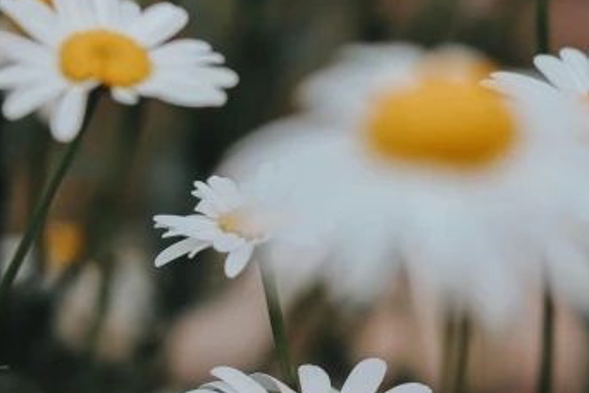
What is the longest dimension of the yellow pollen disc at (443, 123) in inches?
0.7 inches
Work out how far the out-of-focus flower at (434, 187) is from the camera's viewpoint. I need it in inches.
10.0 inches
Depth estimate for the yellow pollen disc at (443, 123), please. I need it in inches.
10.2 inches
